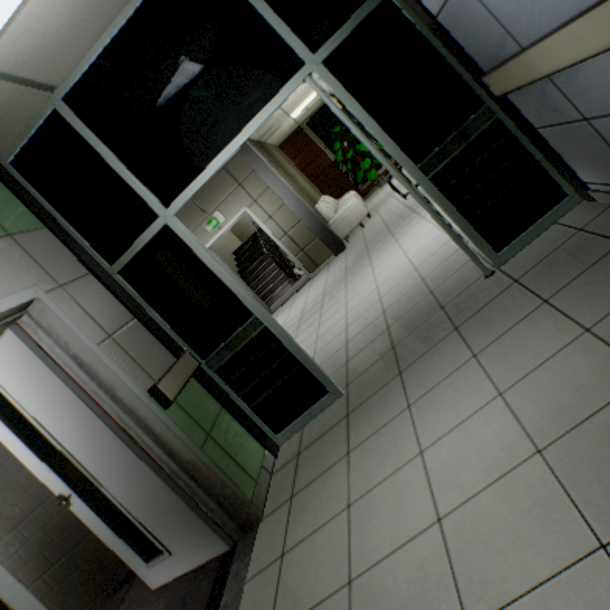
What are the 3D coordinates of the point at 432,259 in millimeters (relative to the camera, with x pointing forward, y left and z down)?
(5205, -1302, -489)

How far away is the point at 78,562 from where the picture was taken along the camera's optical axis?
471cm

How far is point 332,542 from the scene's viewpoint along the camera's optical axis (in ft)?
8.68

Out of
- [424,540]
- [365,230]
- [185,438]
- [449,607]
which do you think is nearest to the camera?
[449,607]

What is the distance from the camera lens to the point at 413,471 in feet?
8.52

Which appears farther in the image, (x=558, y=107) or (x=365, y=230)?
(x=365, y=230)

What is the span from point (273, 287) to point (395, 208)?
4.44 metres

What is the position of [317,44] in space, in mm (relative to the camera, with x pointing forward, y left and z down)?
(3421, -83, -1877)

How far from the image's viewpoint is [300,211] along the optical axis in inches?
415

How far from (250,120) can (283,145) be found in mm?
13145

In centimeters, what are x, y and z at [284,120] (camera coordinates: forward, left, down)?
(1292, 57, -499)

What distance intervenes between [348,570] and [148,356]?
81.9 inches

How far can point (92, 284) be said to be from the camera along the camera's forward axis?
3.75 m

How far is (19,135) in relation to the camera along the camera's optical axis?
147 inches

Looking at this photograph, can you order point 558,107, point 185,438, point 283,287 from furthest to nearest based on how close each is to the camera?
point 283,287 → point 185,438 → point 558,107

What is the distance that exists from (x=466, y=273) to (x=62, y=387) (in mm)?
3161

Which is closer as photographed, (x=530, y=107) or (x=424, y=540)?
(x=424, y=540)

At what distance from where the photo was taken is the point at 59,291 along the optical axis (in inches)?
133

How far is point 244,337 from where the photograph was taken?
408 cm

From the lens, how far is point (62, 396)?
328 cm

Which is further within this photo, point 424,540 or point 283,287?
point 283,287

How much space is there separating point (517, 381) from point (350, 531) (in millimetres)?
1117

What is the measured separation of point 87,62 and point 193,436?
288 cm
